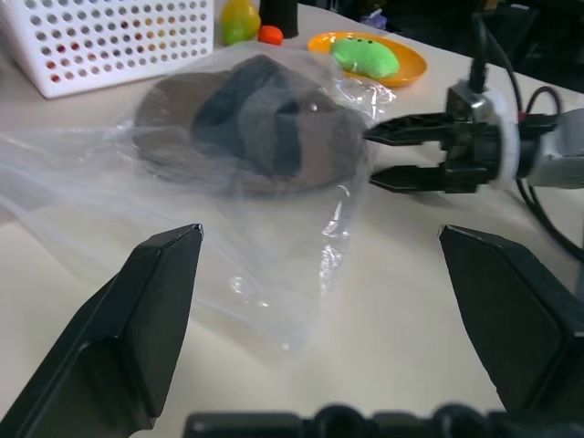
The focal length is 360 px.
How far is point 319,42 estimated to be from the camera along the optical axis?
1.966 feet

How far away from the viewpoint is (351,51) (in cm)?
51.8

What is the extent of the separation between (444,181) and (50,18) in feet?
1.44

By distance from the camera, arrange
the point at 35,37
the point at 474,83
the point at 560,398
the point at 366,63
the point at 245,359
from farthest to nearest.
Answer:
1. the point at 366,63
2. the point at 35,37
3. the point at 474,83
4. the point at 245,359
5. the point at 560,398

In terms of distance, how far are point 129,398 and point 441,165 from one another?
0.34 meters

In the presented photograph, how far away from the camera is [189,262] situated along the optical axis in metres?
0.09

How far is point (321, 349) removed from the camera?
0.24m

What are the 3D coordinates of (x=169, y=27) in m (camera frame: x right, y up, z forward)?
(-0.155, 0.251, 0.461)

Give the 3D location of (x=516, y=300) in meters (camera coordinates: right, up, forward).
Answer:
(0.045, -0.016, 0.070)

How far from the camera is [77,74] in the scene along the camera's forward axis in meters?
0.42

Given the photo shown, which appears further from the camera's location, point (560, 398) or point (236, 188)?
point (236, 188)

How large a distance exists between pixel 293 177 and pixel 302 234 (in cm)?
6.3

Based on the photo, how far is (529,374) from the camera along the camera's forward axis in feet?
0.22

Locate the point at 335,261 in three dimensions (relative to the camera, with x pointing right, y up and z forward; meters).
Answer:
(0.037, -0.032, 0.289)

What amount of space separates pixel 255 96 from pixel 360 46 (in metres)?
0.23

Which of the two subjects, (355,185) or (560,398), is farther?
(355,185)

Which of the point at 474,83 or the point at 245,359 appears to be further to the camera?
the point at 474,83

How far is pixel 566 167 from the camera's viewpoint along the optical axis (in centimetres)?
28.4

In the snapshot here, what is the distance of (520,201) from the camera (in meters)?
0.37

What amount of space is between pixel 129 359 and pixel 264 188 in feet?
0.90

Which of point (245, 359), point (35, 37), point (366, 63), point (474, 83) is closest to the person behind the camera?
point (245, 359)

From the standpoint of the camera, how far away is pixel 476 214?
0.35m

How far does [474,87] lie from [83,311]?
0.33 meters
